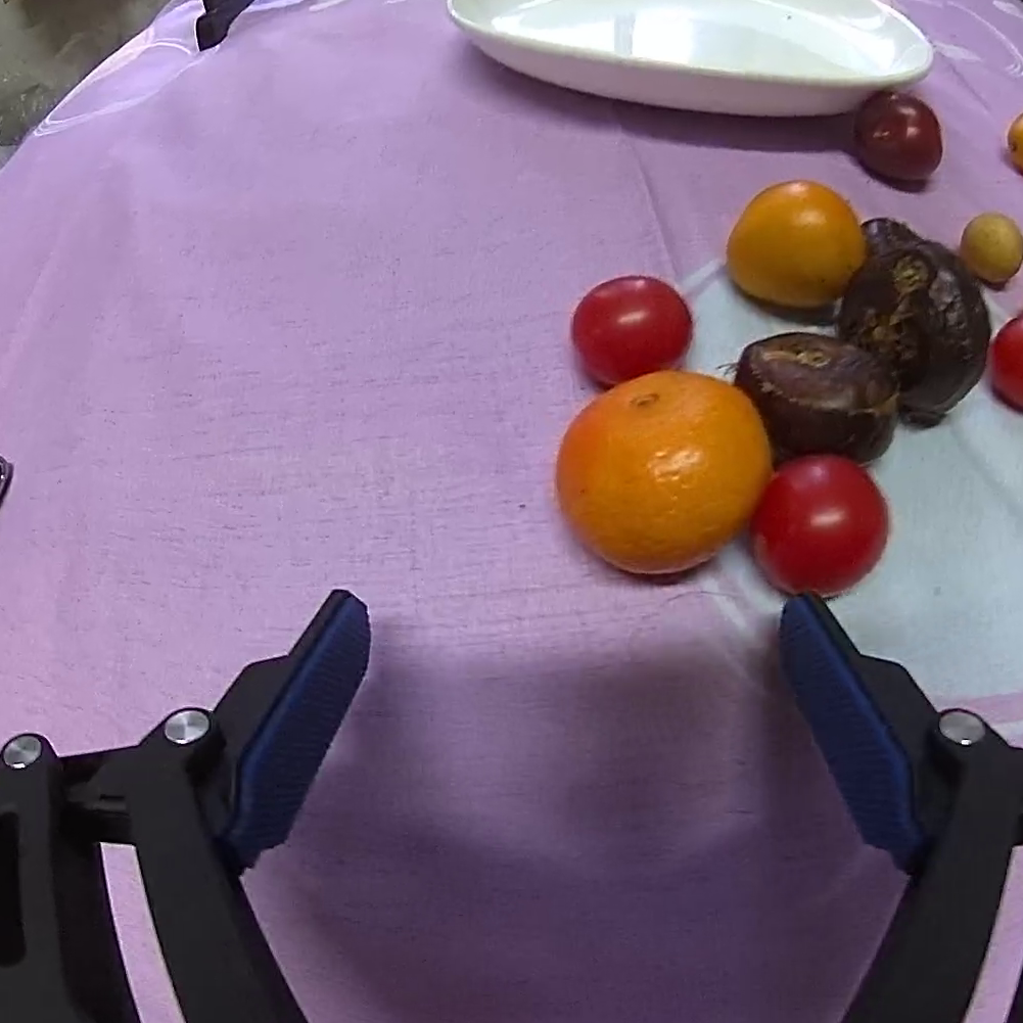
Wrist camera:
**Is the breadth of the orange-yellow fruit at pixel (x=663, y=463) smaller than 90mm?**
Yep

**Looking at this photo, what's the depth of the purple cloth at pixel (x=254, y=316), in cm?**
18.0cm

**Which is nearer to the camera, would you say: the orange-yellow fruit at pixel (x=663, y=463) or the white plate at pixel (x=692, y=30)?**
The orange-yellow fruit

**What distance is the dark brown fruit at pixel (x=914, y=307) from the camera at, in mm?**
133mm

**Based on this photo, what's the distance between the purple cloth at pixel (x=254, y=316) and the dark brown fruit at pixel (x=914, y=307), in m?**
0.190m

